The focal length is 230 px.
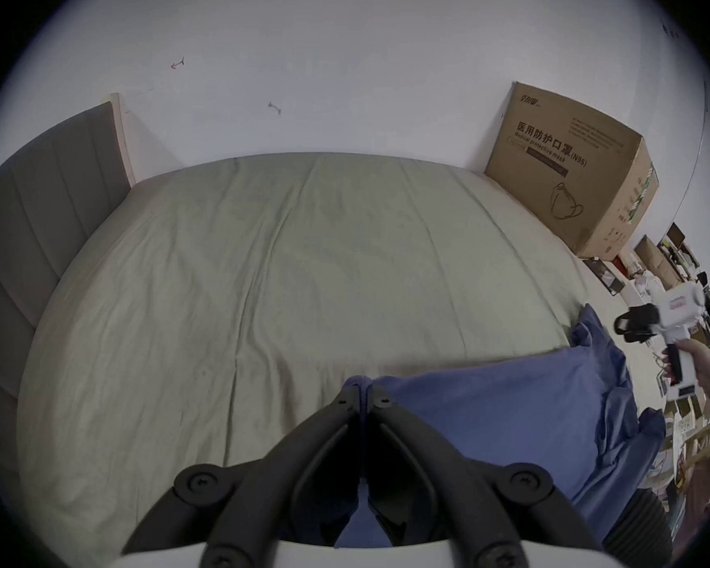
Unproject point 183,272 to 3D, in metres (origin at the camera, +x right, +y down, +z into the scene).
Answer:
(-0.259, -0.019, 0.288)

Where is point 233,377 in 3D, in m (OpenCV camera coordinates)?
(-0.124, 0.093, 0.203)

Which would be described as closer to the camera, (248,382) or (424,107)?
(248,382)

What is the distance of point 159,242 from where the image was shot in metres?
0.333

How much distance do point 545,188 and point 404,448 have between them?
98.1 centimetres

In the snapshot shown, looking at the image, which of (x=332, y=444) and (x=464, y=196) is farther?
(x=464, y=196)

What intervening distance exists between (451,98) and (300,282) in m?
0.908

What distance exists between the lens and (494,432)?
18.0 cm

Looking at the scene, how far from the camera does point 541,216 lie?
663 mm

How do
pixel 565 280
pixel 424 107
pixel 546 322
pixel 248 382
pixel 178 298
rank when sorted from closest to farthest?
pixel 248 382
pixel 178 298
pixel 546 322
pixel 565 280
pixel 424 107

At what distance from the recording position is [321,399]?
202 millimetres

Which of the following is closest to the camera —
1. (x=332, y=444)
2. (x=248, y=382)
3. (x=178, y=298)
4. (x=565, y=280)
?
(x=332, y=444)

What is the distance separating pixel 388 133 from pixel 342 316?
2.539 ft

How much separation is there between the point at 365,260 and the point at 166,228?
1.333 feet

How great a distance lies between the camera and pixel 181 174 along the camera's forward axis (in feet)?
1.863

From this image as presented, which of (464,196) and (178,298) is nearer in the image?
(178,298)

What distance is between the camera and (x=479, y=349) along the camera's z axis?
257 millimetres

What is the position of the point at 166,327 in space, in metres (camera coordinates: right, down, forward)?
(-0.236, 0.052, 0.225)

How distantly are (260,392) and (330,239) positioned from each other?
0.254 meters

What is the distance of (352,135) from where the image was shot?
28.55 inches

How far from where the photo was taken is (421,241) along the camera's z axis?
40.1 centimetres

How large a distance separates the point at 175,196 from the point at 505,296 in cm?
76.4

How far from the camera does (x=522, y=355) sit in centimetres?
25.6
